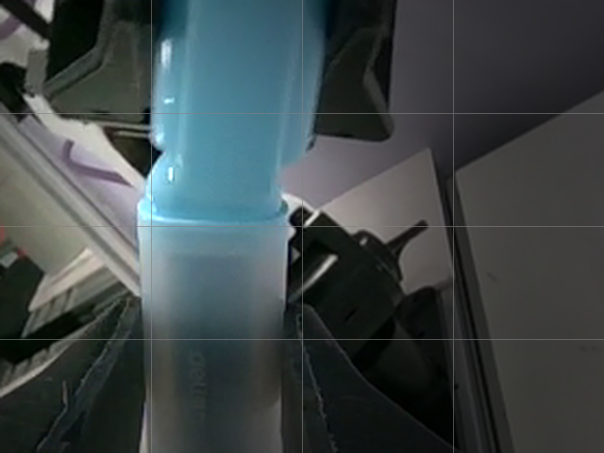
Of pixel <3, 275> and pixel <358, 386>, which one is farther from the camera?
pixel <3, 275>
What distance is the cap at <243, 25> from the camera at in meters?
0.120 m
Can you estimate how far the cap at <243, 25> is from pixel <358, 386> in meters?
0.052 m
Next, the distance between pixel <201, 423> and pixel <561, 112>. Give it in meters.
0.683 m
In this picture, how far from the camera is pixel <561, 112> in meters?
0.771 m
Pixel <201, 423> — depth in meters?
0.149 m
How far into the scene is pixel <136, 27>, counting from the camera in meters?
0.118 m
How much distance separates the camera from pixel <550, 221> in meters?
0.633 m
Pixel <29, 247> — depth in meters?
1.168 m
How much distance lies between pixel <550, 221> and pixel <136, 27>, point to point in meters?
0.553 m
